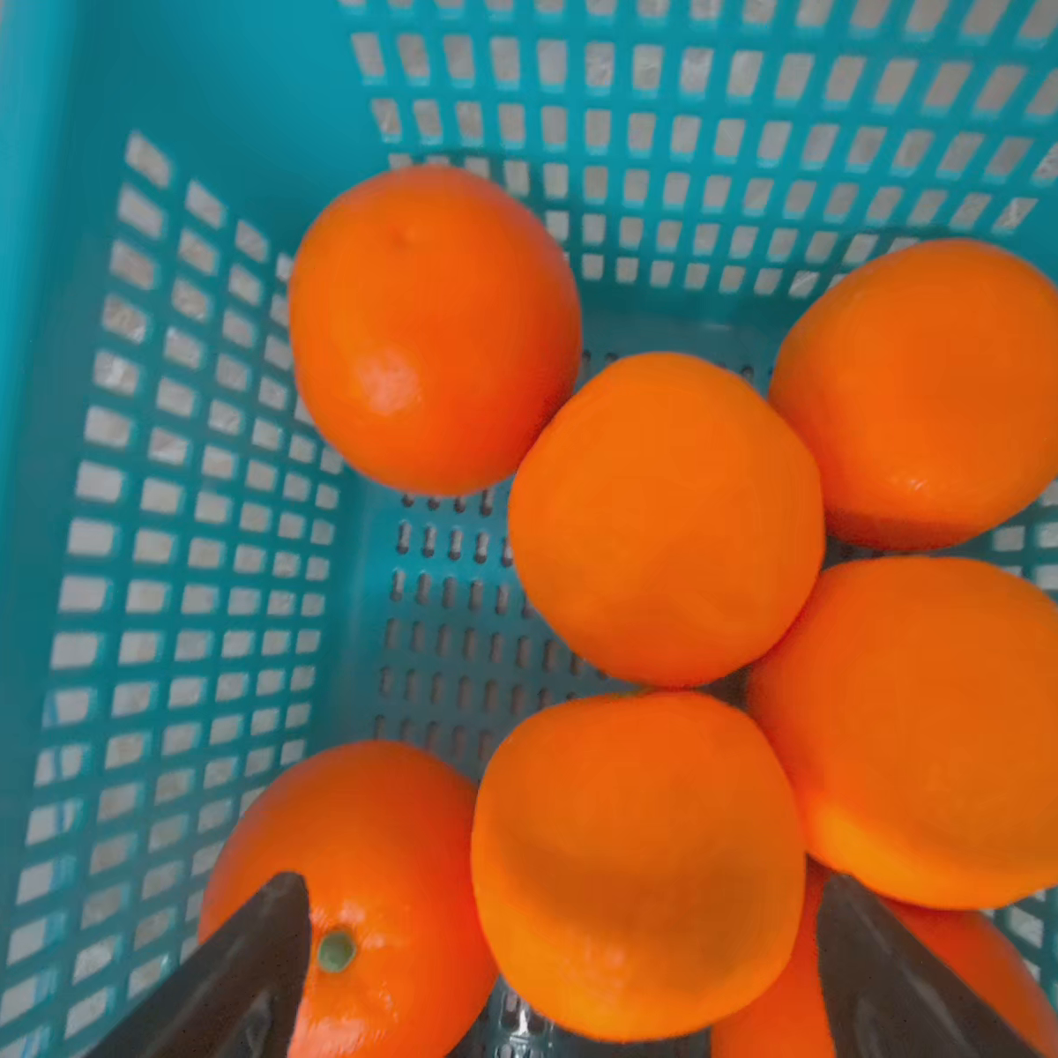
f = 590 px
Question: Width of the fruit at x=663, y=509 please. Round it.
Answer: 0.07 metres

Question: Which sits closer to the camera, the fruit at x=663, y=509 or the basket, in this frame?
Answer: the fruit

Question: How much distance lies between the orange at x=933, y=365 and the fruit at x=663, y=509, point to point? Round it.
Answer: 0.07 metres

